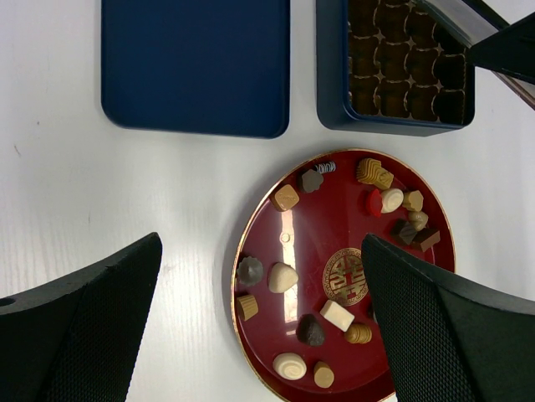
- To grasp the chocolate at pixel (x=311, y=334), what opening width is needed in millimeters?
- The physical width of the chocolate at pixel (x=311, y=334) comes out to 29 mm.
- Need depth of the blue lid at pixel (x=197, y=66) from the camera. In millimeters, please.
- The blue lid at pixel (x=197, y=66) has a depth from the camera of 334 mm.
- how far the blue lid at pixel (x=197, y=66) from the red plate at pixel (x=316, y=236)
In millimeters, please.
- The blue lid at pixel (x=197, y=66) and the red plate at pixel (x=316, y=236) are 223 mm apart.
